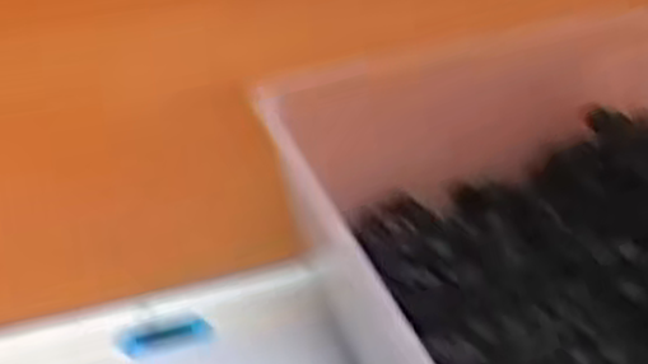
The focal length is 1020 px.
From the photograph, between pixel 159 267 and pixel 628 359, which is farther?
pixel 159 267

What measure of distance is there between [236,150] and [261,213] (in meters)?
0.043

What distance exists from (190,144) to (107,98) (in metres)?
0.056

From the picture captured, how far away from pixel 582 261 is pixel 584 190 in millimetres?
51

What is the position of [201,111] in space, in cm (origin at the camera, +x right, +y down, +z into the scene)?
(-7.4, -4.3, 63.2)

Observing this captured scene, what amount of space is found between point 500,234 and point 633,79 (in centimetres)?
14.3

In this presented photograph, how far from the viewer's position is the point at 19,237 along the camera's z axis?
650mm

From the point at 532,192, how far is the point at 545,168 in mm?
20

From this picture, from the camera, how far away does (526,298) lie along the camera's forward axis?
25.88 inches

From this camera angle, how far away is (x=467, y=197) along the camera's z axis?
713 millimetres

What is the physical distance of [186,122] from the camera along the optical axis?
2.088ft

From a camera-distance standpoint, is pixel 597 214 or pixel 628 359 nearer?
pixel 628 359

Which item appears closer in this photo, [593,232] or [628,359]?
[628,359]

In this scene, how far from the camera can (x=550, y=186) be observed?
2.291 ft

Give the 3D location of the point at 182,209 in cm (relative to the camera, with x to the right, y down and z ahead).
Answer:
(-8.8, 1.8, 65.2)

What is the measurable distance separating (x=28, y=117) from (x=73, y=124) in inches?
1.01

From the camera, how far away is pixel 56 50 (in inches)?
24.68

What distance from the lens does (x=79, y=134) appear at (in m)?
0.641

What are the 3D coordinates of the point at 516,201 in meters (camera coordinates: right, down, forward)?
(0.135, 0.014, 0.703)

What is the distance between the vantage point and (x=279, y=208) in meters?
0.641

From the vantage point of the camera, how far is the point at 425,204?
68.9 centimetres
